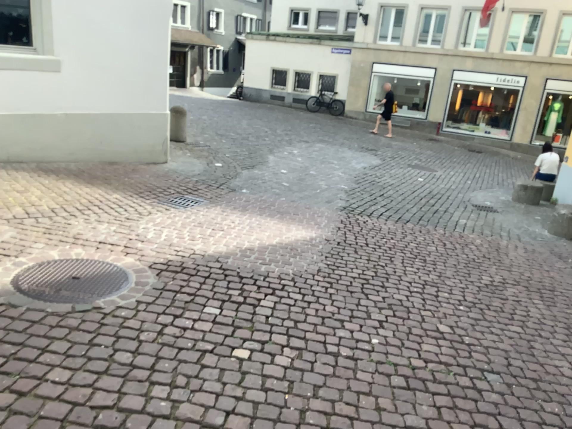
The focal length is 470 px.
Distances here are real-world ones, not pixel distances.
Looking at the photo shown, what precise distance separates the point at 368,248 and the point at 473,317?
4.93 feet

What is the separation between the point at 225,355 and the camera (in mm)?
2486

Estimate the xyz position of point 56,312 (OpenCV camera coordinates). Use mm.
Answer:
(-1278, 556, 2684)

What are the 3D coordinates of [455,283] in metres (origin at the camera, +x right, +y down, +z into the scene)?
(1.51, 0.60, 4.10)

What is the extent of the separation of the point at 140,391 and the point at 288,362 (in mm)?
773

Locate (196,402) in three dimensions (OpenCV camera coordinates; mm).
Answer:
(-371, 821, 2074)

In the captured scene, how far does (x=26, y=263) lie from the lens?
3.27 metres

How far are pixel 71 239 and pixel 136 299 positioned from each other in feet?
4.05

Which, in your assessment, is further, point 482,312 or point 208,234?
point 208,234

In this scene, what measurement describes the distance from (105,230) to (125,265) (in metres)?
0.87

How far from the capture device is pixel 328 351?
267 cm

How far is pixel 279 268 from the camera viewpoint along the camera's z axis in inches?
153

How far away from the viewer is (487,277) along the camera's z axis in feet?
14.5

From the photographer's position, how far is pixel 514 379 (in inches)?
104

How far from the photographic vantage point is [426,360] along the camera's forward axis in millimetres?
2713

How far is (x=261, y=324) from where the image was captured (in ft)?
9.45

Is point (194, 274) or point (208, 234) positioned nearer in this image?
point (194, 274)

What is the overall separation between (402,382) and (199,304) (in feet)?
4.34

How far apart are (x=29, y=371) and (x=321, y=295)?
1.96 meters

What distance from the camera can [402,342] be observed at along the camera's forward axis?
2891 millimetres
